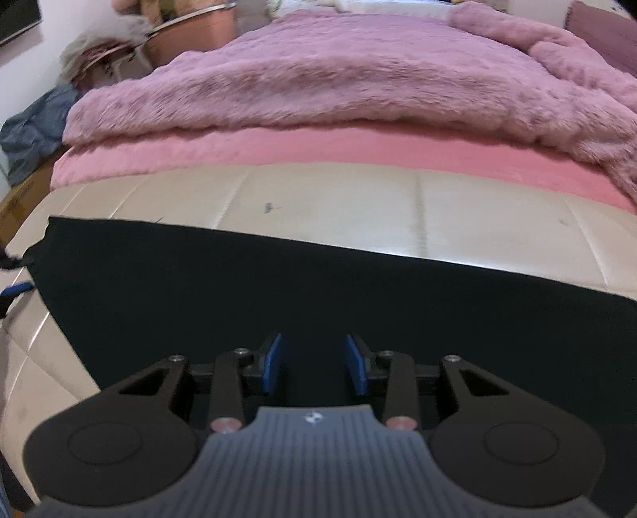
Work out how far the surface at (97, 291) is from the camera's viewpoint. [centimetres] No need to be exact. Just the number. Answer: 22
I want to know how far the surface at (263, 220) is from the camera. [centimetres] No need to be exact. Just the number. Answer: 27
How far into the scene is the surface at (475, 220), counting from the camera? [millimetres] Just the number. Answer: 244
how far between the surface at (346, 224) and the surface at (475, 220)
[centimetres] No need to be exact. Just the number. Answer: 12
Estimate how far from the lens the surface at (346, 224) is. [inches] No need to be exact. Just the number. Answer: 10
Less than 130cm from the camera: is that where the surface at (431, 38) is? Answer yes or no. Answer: Yes
